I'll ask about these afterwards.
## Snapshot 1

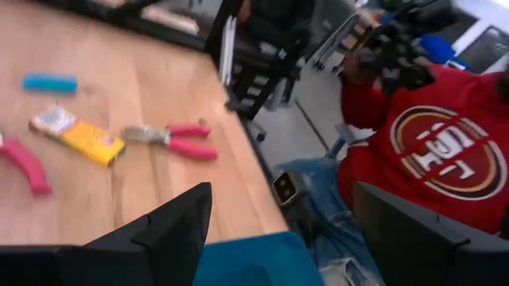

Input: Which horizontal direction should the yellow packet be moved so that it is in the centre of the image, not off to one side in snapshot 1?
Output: right
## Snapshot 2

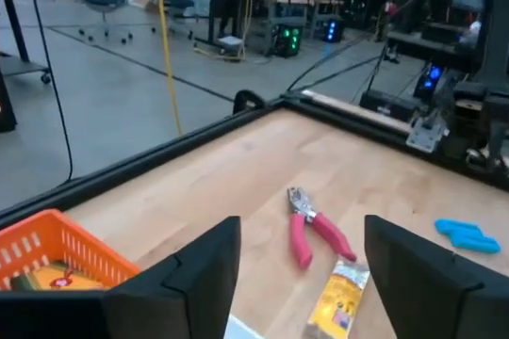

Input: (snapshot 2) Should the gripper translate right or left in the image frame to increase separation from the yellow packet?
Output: left
